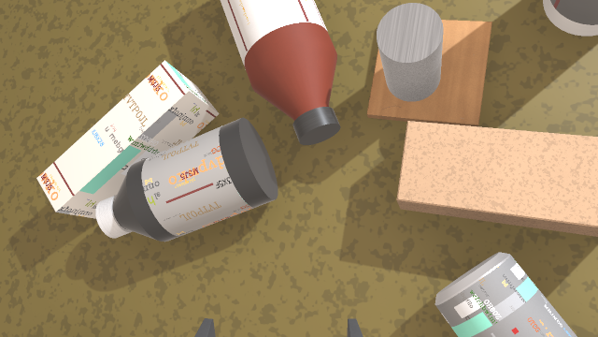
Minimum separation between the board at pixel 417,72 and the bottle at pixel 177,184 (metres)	0.08m
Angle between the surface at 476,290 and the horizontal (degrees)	8°
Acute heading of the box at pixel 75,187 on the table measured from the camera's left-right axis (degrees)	39°
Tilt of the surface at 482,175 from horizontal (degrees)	0°
